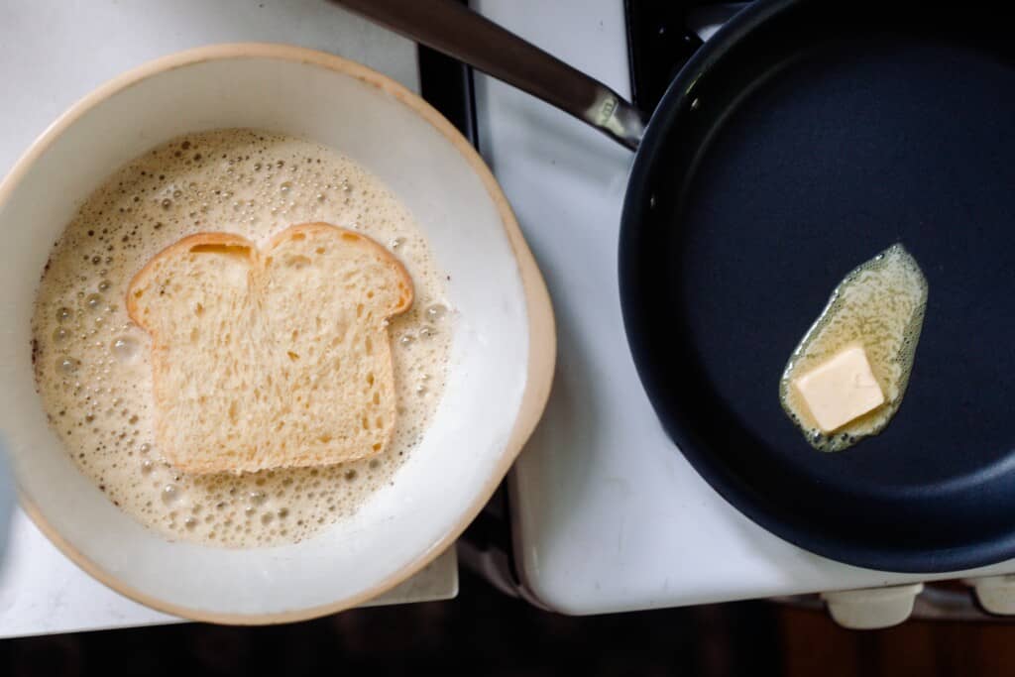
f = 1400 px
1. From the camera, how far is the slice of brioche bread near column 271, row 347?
That's 59.8cm.
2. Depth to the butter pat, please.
I'd say 61.0cm.
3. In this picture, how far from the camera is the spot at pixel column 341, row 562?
Its depth is about 57.7cm.
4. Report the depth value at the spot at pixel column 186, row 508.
Roughly 59.0cm from the viewpoint.
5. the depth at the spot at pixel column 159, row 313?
I'd estimate 59.0cm.
